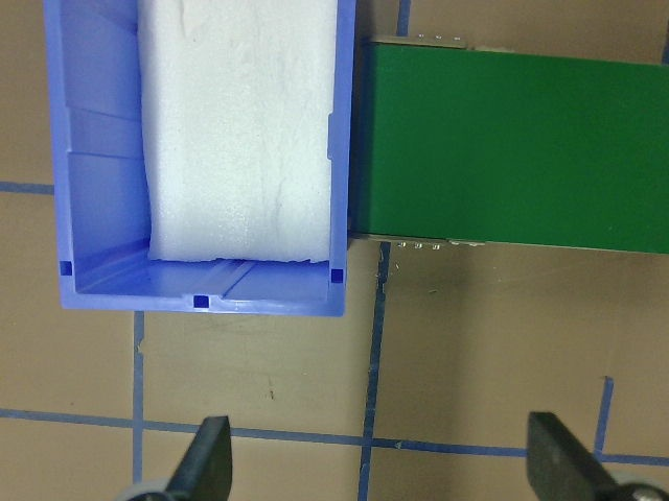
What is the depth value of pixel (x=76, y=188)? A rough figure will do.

Around 13 inches

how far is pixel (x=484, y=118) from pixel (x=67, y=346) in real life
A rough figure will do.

Around 18 inches

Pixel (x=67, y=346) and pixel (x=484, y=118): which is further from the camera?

Pixel (x=67, y=346)

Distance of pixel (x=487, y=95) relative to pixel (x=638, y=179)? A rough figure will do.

Around 5 inches

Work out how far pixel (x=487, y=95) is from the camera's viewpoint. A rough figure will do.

Around 15 inches

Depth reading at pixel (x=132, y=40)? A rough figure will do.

Around 16 inches

